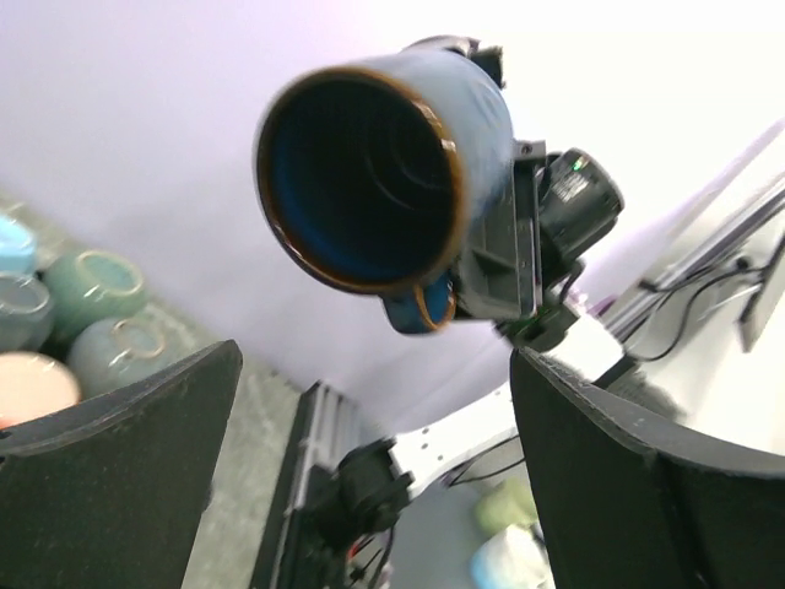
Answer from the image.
Verify: TCP axis passes within 0.4 inches of the blue cup at [385, 152].
No
whats the distance to the mug at [26, 301] from the gripper fingers
15.9 inches
how far ahead of the gripper tips is the blue cup at [385, 152] along its axis
2.7 inches
